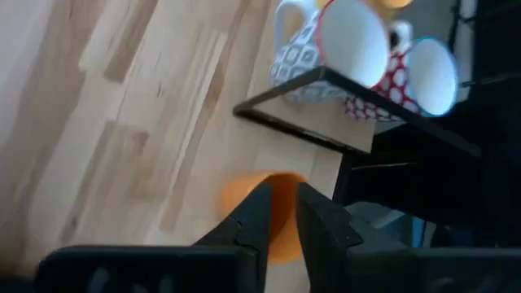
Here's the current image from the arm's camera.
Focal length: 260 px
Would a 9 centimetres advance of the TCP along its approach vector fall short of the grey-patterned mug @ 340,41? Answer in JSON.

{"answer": true}

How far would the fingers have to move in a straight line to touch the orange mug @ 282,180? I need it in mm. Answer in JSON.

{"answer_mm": 161}

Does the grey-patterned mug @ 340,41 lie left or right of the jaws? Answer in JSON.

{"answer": "right"}

